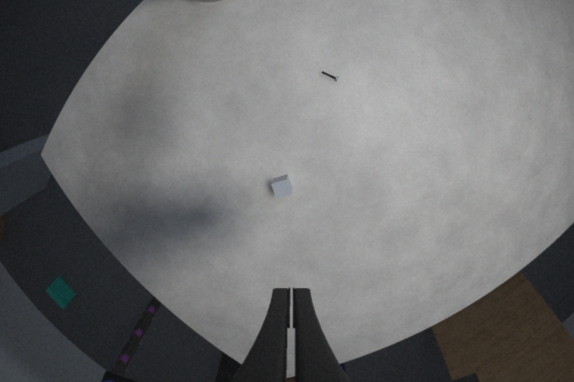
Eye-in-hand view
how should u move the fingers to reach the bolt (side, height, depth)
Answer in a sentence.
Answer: The move is 4.0 centimetres to the right, 9.3 centimetres up and 19.4 centimetres forward.
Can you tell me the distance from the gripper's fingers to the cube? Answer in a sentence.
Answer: Distance is 18.0 centimetres.
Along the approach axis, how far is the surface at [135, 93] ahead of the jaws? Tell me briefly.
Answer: Estimated 20.6 centimetres.
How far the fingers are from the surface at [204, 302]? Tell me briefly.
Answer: Approximately 35.0 centimetres.
